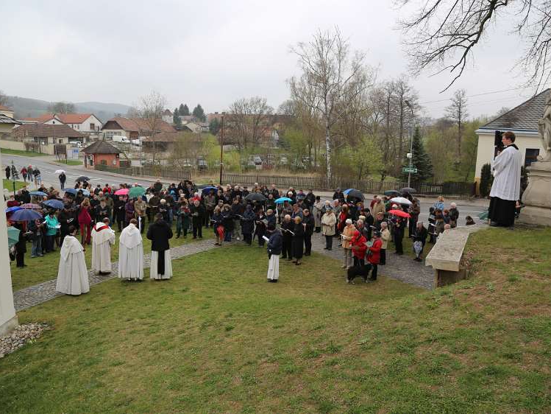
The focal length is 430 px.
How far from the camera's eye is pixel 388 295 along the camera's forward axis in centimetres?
1090

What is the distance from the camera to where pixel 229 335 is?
321 inches

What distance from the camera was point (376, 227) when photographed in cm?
1447

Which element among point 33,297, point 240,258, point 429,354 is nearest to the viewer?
point 429,354

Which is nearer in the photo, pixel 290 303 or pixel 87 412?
pixel 87 412

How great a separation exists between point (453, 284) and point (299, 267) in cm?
673

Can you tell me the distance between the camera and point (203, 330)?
28.2ft

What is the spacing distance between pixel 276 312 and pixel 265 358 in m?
2.23

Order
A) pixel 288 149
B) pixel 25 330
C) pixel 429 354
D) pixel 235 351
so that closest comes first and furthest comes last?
pixel 429 354 → pixel 235 351 → pixel 25 330 → pixel 288 149

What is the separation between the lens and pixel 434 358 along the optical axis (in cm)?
543

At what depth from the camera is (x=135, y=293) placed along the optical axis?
1135 centimetres

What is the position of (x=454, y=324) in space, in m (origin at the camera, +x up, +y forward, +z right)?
(-1.70, 6.17, 2.59)

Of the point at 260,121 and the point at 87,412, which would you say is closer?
the point at 87,412

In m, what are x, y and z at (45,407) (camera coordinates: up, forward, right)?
(-3.02, 6.54, -3.47)

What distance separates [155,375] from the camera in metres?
7.02

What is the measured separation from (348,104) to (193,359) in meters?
34.7

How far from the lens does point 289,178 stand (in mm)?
41233

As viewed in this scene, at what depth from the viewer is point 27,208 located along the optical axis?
1432 centimetres

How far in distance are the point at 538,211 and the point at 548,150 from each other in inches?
57.0

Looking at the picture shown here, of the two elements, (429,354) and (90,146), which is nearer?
(429,354)

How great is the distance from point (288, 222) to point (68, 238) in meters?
6.74

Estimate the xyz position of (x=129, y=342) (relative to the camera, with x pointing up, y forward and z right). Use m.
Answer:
(-2.65, 8.42, -2.84)

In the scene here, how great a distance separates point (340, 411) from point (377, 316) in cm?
265
